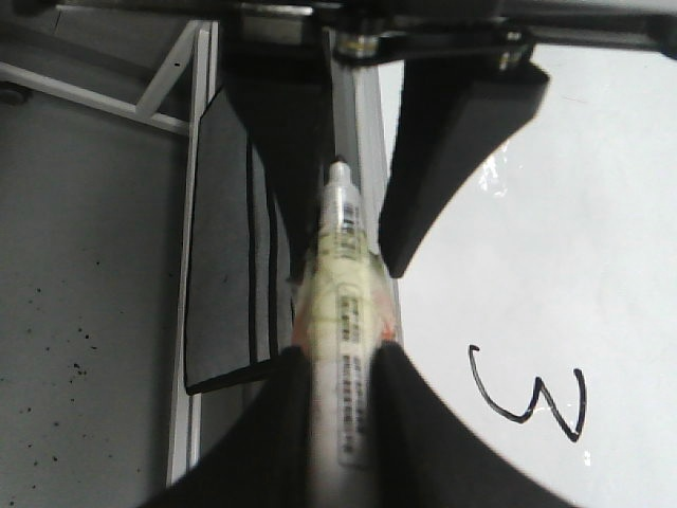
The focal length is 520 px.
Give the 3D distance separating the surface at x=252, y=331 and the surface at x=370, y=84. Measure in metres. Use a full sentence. distance from the surface at x=252, y=331 to the surface at x=370, y=84 is roughly 0.257 metres
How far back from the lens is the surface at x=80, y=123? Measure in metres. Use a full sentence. As far as I can tell, the surface at x=80, y=123 is 1.072 metres from the camera.
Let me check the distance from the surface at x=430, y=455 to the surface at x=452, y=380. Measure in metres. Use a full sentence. The direct distance between the surface at x=430, y=455 and the surface at x=452, y=380 works out to 0.234 metres.
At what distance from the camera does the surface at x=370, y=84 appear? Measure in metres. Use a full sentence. The surface at x=370, y=84 sits 0.382 metres from the camera.
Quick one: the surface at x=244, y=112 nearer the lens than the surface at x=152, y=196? yes
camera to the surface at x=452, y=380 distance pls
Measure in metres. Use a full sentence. The camera sees the surface at x=452, y=380 at a depth of 0.296 metres.
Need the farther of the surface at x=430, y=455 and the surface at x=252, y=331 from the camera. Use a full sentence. Out of the surface at x=430, y=455 and the surface at x=252, y=331, the one further from the camera is the surface at x=252, y=331.
